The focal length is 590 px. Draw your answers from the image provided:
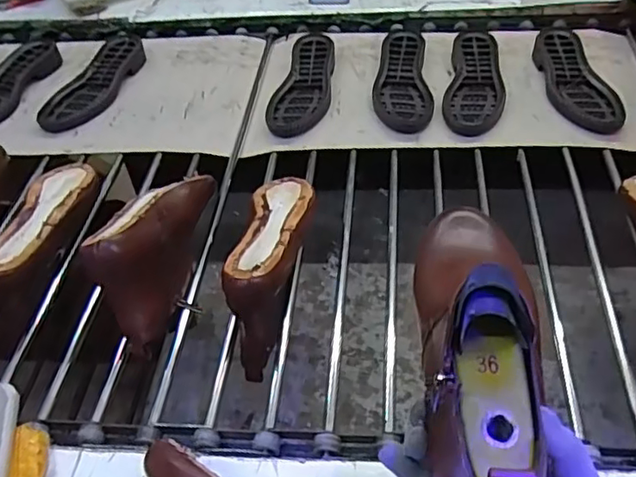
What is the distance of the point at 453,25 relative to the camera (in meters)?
1.093

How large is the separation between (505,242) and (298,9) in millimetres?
840

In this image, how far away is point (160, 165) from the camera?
0.873 meters

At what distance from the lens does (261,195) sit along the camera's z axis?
2.380ft

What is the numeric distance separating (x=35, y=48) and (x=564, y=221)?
94.4 cm

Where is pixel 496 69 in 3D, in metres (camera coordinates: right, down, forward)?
(0.288, -0.273, 0.950)

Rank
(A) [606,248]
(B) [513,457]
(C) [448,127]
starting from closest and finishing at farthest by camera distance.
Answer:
(B) [513,457] < (A) [606,248] < (C) [448,127]

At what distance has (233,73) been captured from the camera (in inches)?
40.37

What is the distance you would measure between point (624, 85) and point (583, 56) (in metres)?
0.081

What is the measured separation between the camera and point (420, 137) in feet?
2.863

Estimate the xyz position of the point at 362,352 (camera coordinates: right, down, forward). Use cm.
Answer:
(6.1, 15.7, 81.3)

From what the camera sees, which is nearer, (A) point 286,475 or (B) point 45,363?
(A) point 286,475

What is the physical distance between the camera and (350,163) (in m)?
0.839

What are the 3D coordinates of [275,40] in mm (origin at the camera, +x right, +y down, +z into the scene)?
(-80, -370, 1105)

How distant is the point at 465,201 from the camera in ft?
2.588

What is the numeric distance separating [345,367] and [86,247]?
37.2 cm

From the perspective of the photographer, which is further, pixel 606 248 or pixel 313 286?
pixel 313 286

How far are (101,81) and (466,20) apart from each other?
667 mm

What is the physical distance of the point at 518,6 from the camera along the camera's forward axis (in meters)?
1.096

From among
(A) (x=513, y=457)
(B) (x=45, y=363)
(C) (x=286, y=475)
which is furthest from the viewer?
(B) (x=45, y=363)

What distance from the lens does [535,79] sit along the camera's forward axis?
95.3cm

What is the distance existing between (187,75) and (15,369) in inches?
22.99
